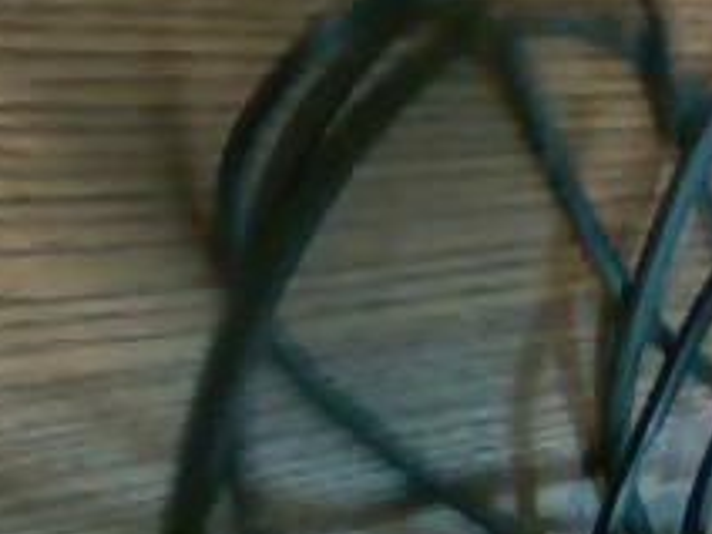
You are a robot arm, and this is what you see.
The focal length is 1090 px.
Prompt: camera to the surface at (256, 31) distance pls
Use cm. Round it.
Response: 13 centimeters

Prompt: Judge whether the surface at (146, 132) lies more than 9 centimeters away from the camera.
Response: yes

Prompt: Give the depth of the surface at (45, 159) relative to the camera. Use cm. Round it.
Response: 12 centimeters

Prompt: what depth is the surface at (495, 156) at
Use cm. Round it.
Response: 16 centimeters

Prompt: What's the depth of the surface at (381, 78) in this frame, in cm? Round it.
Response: 15 centimeters

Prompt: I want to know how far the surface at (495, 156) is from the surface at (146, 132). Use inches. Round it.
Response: 2 inches

